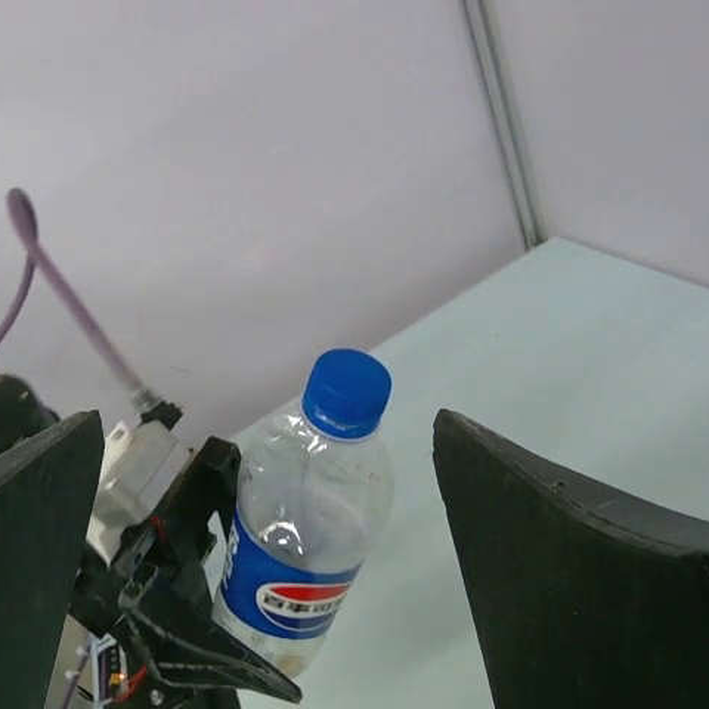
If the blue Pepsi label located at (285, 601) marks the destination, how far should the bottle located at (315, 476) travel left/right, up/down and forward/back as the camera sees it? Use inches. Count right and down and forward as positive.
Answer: (-0.4, 2.8, 1.8)
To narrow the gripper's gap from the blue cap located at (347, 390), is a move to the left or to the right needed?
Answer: right
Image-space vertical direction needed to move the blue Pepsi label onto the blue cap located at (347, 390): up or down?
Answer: up
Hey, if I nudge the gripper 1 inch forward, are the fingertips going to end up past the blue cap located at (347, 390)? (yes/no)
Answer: no
